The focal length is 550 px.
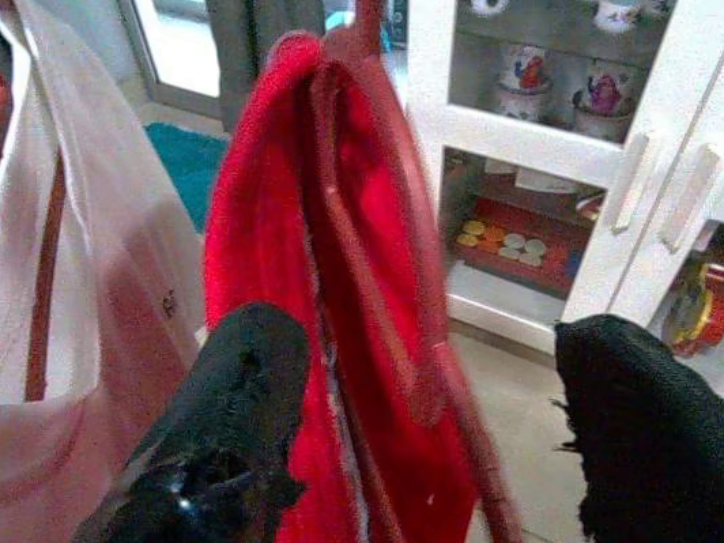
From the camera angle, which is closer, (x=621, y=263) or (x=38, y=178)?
(x=38, y=178)

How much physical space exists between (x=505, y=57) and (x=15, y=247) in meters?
0.71

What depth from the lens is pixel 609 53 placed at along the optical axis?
64.0cm

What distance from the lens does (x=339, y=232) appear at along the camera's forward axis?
0.15 m

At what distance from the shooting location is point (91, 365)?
0.767 feet

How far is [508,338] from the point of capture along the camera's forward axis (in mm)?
1022

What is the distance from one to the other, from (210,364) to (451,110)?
0.71 m

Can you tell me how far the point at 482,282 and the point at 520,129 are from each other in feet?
1.28

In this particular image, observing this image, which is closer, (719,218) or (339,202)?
(339,202)

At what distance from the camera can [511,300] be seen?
1001 mm

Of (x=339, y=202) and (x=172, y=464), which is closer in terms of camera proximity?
(x=172, y=464)

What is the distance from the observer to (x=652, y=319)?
84.2 cm

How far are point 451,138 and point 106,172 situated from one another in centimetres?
55.8

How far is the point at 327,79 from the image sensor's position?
131 mm

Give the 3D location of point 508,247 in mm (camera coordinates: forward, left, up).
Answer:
(990, -268, 45)

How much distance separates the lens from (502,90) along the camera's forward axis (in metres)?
0.79

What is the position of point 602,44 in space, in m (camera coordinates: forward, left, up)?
(0.648, -0.290, 0.275)
